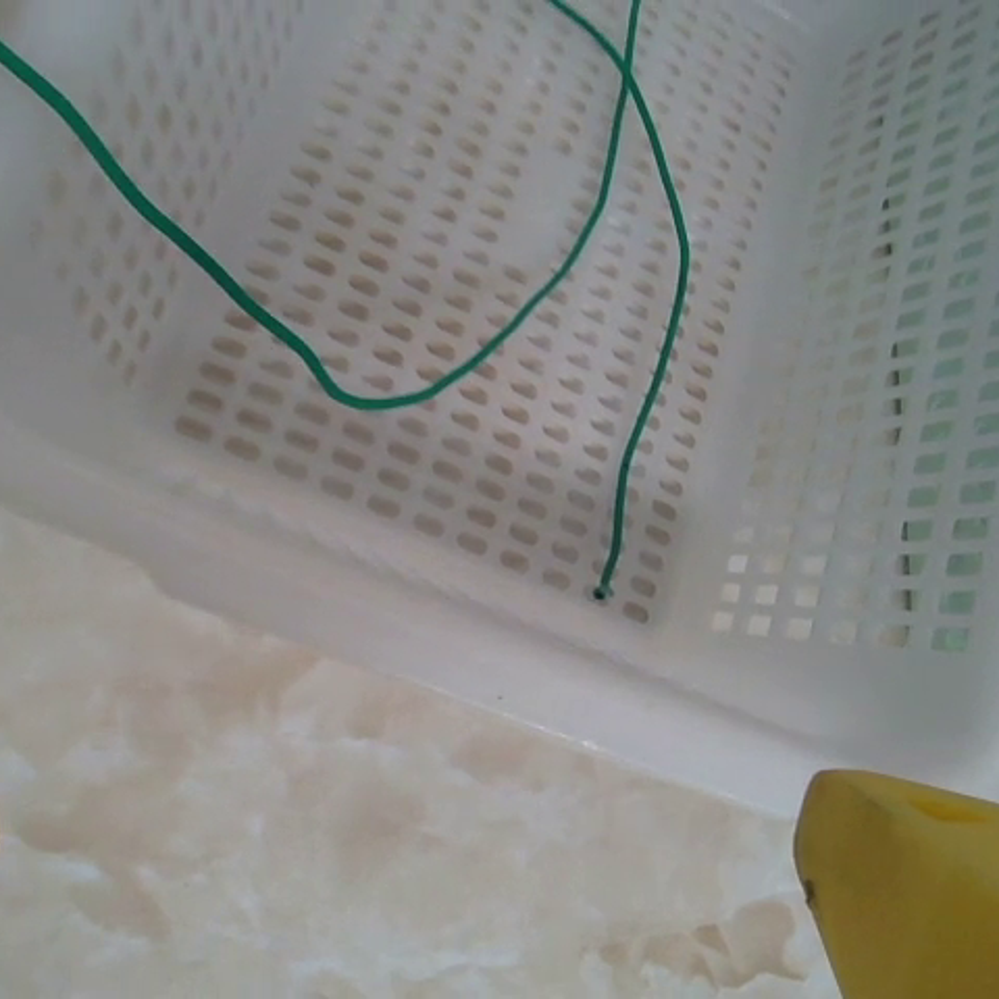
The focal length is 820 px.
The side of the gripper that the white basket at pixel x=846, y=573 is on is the right.
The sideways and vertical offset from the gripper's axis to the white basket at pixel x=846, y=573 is 0.133 metres right and 0.051 metres down.
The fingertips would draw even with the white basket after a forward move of 0.139 metres.
